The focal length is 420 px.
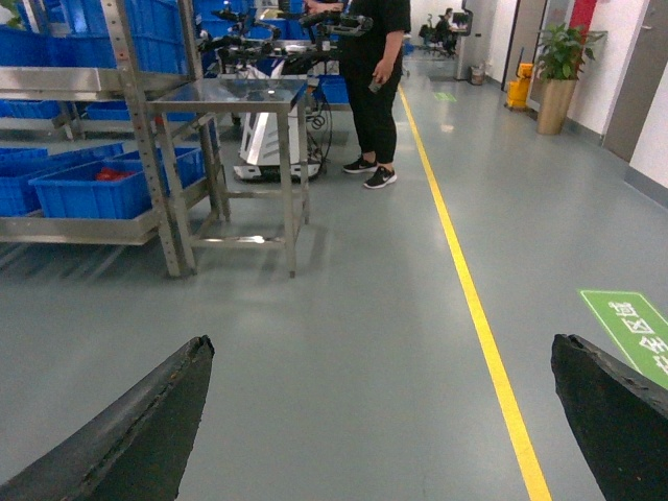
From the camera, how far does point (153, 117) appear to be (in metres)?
1.58

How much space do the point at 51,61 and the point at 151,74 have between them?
1.676 ft

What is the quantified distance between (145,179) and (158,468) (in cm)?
188.1

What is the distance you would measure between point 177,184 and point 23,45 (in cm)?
77.8

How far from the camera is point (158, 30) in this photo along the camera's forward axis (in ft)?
5.63

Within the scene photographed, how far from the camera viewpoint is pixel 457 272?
1.95 meters

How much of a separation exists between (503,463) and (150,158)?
1.57 m

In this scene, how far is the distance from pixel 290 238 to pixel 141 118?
28.59 inches

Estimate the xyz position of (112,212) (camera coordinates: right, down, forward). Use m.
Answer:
(-0.875, -0.186, 1.610)

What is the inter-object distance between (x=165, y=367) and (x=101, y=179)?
214.6cm

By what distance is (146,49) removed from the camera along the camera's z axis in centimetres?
163.3

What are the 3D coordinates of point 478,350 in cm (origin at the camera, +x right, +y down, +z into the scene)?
(49.7, 32.3, 150.8)

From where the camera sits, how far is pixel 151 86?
162.9 cm

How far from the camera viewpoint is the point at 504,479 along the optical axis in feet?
3.58

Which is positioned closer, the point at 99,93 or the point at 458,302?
the point at 99,93

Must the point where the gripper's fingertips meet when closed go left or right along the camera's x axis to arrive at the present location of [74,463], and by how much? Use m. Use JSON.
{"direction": "left", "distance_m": 0.048}

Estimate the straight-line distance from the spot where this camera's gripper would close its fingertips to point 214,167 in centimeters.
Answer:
231.3

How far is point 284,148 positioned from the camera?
1609mm

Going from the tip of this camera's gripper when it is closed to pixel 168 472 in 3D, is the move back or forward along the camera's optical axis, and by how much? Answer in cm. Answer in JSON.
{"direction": "back", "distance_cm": 2.0}

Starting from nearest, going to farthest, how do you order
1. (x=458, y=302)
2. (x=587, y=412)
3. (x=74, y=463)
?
(x=74, y=463) < (x=587, y=412) < (x=458, y=302)

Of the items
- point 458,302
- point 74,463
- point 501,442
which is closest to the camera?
point 74,463

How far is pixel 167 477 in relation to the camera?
8.1cm

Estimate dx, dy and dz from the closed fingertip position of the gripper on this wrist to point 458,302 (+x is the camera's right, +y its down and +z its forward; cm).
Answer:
(48.7, 15.2, 165.7)

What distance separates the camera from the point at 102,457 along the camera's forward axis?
0.208ft

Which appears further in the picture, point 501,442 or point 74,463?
point 501,442

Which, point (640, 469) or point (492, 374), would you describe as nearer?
point (640, 469)

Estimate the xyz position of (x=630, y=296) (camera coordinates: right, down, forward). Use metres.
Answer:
(1.252, 0.156, 1.799)
